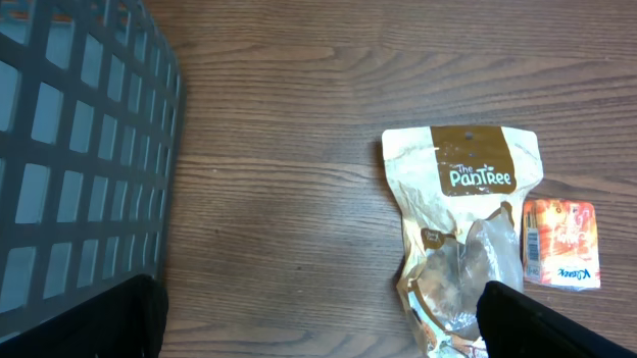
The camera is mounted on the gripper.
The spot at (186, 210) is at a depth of 33.0 cm.
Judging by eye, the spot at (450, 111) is 33.5 cm from the camera.
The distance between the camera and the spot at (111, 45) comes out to 19.3 cm.
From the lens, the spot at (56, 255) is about 16.3 cm away.
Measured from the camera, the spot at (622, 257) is 31.4 cm away.
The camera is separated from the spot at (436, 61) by 34.1 cm.
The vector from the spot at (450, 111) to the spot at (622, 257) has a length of 21.4 cm.
